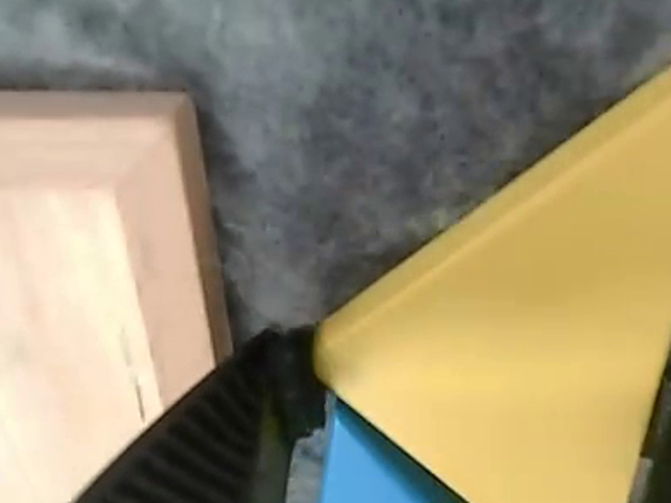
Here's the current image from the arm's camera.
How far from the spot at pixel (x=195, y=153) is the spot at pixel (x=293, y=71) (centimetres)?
1.8 cm
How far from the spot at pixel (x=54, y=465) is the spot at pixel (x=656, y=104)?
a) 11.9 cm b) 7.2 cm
a) 11.9 cm
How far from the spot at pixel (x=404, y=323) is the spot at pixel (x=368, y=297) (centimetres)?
0.7 cm
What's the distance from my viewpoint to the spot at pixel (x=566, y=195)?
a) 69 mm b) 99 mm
b) 99 mm
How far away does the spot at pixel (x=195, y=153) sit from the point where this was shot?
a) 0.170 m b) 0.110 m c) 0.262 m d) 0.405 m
b) 0.110 m
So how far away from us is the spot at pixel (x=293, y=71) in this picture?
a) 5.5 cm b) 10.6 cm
b) 10.6 cm
